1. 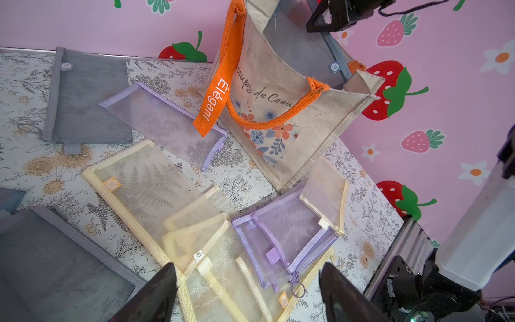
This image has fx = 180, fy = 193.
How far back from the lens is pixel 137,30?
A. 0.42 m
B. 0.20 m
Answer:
A
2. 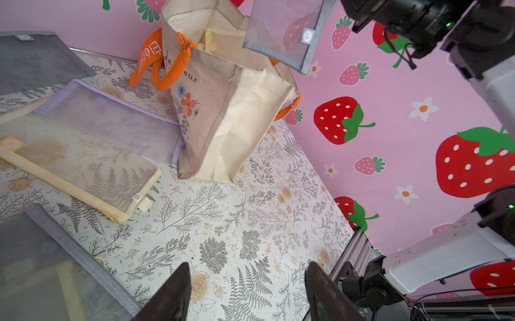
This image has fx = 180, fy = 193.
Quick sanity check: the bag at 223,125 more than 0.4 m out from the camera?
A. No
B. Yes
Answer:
A
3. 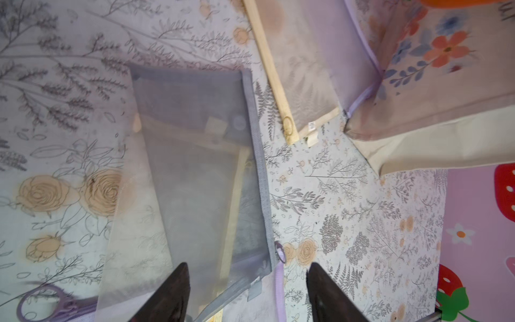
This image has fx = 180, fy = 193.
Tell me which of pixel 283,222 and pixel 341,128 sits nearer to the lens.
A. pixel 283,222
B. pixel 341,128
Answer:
A
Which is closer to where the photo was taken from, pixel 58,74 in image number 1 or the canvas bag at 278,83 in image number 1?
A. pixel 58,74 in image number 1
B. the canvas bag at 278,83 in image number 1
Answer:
B
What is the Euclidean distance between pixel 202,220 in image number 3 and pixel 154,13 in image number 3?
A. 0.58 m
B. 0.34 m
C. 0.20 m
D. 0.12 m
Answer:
C
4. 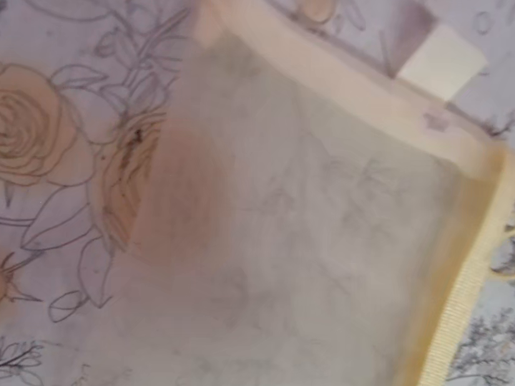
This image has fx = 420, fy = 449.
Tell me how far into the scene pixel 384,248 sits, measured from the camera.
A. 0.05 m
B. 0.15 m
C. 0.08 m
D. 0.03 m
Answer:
B
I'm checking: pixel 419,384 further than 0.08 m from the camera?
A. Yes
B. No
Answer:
A
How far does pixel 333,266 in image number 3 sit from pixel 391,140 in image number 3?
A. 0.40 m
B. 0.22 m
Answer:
B
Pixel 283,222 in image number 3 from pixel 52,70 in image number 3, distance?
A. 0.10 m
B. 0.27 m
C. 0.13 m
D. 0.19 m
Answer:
B
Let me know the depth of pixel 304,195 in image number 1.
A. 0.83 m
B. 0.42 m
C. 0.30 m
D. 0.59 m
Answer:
B
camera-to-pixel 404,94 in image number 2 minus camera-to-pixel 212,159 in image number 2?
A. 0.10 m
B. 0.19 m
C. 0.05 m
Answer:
B
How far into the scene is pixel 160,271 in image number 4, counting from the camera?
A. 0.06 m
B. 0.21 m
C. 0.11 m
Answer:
C
